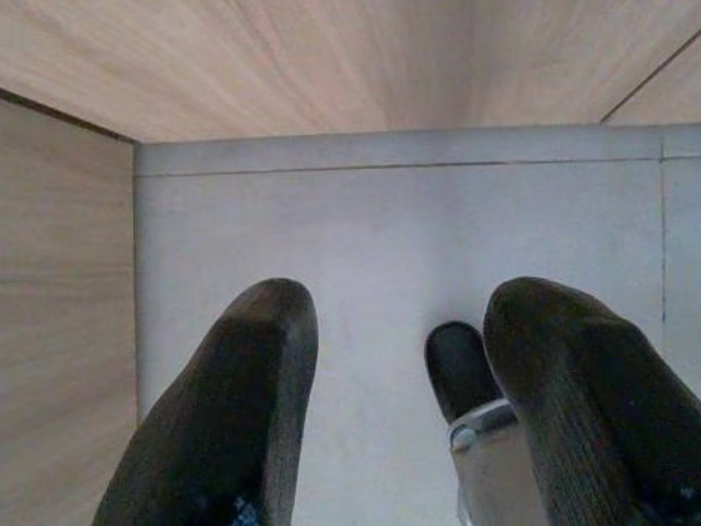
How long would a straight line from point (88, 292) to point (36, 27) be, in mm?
316
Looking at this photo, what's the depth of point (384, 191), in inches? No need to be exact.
26
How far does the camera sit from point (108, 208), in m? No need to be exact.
0.64
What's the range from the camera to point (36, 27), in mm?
340
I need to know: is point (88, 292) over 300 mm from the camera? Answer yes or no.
Yes
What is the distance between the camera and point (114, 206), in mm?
649
